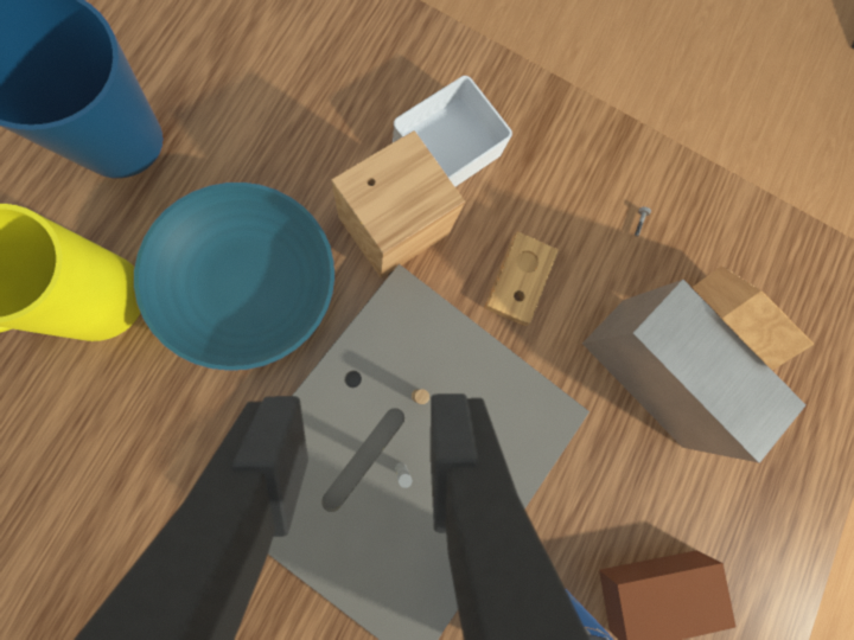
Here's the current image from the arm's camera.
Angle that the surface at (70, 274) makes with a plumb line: 0°
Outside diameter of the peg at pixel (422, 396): 1 cm
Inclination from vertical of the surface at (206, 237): 60°
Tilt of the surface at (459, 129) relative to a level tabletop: 0°
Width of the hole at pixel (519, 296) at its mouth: 1 cm
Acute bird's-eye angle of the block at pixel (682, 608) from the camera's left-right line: 8°
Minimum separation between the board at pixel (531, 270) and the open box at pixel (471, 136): 6 cm
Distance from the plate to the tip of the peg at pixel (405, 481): 5 cm
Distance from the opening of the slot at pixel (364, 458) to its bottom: 1 cm
